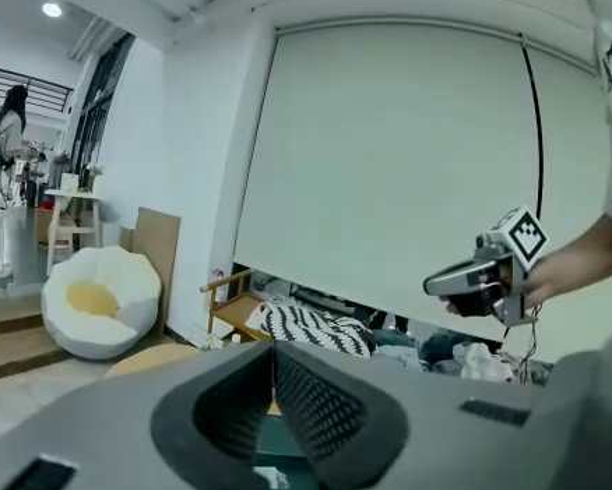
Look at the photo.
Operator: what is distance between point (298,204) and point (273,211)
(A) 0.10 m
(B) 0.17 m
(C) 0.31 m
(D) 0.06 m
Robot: B
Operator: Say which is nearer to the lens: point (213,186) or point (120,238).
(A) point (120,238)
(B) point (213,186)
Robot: B
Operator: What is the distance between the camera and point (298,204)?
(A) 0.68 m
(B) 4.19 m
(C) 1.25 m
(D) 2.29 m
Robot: C
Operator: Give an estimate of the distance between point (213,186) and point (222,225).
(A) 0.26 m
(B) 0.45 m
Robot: A
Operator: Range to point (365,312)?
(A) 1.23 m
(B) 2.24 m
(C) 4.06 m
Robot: A
